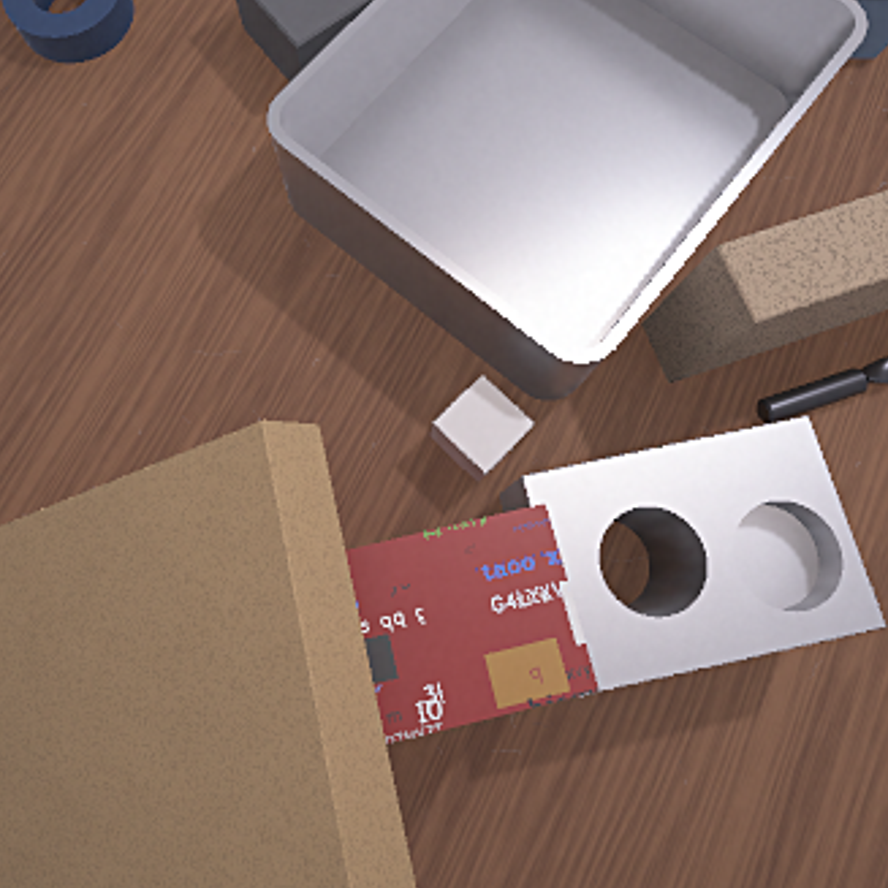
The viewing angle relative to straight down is 11 degrees.
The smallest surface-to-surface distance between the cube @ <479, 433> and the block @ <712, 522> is 1 cm.
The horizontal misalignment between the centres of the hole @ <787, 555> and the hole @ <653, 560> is 5 cm.
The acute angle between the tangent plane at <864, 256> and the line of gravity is 90 degrees.
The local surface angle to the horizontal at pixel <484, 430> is 0 degrees.
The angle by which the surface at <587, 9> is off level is 0 degrees.
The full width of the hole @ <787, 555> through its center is 4 cm.
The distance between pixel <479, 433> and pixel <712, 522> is 9 cm.
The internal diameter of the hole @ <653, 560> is 4 cm.
